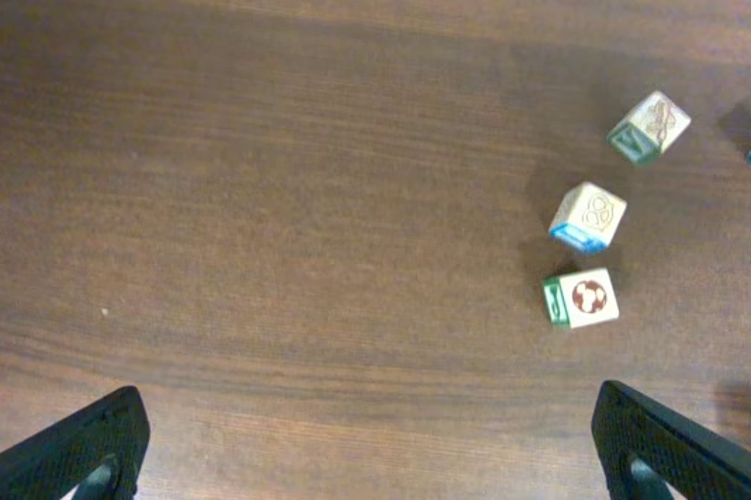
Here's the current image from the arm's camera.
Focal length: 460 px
**Would the soccer-ball block seen at (580,297) have to move leftward in the picture to reach its centre?**
Yes

**If the image were rotated by two quarter turns, would the bird block seen at (656,121) sit on the right or left?**
Left

**Seen from the camera, to align the gripper with the bird block seen at (656,121), should I move the bird block seen at (656,121) right or left?**
Left

**If the soccer-ball block seen at (580,297) were slid left in the camera's view with the gripper held still, would the two get closer?**
Yes

